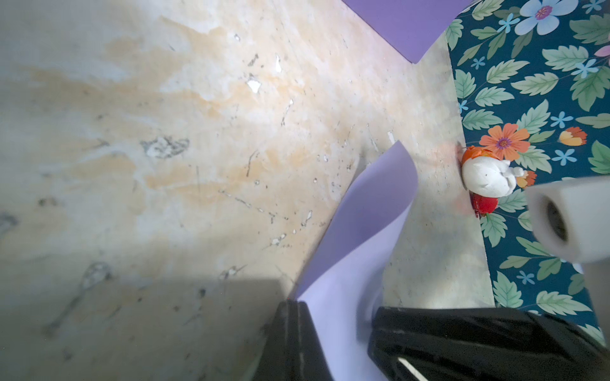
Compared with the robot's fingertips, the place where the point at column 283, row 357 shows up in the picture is lower.
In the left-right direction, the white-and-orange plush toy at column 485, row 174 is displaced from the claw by 32.4 centimetres to the right.
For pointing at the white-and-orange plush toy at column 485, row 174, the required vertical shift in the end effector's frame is down.
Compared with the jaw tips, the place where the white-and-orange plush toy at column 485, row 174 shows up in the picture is higher.
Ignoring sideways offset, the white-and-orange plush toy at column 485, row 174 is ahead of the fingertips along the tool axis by 26.9 centimetres.
